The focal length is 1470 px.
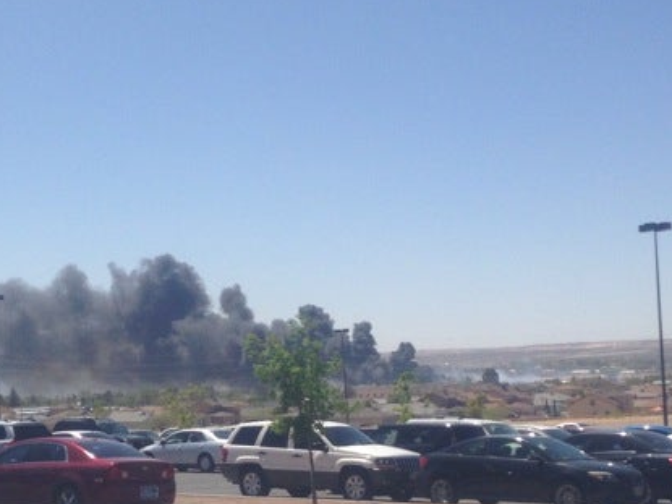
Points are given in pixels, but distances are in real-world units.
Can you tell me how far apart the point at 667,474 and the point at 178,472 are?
20.3 metres

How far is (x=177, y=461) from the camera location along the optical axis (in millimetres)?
45743

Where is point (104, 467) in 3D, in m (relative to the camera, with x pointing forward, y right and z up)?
(23.39, -3.73, -3.48)

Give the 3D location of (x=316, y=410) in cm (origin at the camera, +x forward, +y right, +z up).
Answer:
(2879, -38, -313)

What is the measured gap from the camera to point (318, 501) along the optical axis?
27548mm

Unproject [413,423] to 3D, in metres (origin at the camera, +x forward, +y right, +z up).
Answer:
(30.92, 1.64, -3.63)

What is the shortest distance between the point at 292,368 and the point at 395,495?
3153mm

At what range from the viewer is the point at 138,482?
924 inches

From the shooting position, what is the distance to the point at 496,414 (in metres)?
79.4

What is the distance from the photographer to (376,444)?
29199mm

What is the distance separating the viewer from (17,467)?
24319mm

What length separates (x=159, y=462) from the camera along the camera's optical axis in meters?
24.2

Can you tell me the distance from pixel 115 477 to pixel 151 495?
2.20ft

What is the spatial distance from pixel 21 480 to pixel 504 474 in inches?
345

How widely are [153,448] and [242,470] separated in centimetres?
1409

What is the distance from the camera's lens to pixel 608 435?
29901 millimetres

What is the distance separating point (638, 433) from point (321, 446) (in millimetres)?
6620

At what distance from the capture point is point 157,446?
46.2m
